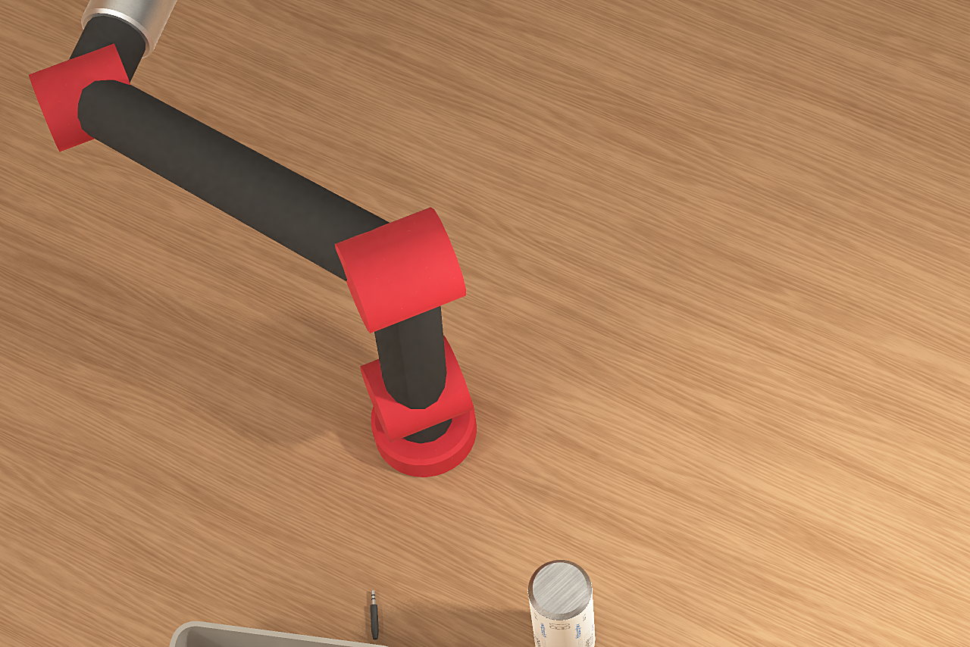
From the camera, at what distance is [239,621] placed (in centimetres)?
189.6

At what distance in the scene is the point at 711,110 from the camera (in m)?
2.113

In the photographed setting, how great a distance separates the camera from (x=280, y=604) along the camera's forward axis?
190.1 cm

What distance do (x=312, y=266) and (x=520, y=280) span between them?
0.667 feet

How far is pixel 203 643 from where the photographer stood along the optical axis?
6.067ft

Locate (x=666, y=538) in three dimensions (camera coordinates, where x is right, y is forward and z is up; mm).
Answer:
(163, 1906, -193)

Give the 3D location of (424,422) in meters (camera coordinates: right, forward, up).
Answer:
(-0.053, 1.869, -0.087)

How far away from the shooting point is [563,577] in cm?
175.2

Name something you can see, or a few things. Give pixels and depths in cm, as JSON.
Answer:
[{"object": "plug", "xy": [374, 617], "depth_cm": 188.2}]

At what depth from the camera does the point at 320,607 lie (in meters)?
1.897

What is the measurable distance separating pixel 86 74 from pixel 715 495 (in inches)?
26.49

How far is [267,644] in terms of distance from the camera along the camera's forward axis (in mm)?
1823

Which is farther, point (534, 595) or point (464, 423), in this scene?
point (464, 423)

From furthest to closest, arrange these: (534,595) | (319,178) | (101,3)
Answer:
(319,178) > (101,3) > (534,595)

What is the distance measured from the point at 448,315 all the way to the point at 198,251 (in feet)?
0.850

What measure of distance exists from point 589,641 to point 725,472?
0.219m

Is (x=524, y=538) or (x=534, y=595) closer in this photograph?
(x=534, y=595)

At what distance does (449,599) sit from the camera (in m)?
1.892
